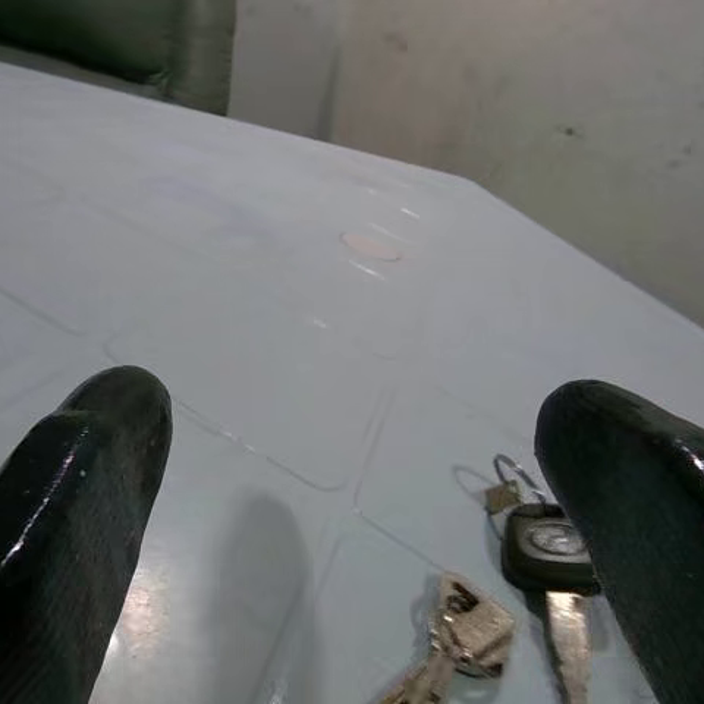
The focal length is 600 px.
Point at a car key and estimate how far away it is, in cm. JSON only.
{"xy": [543, 558], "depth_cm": 19.3}
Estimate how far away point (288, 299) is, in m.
0.320
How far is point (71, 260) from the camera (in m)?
0.280
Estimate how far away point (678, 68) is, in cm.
90.6
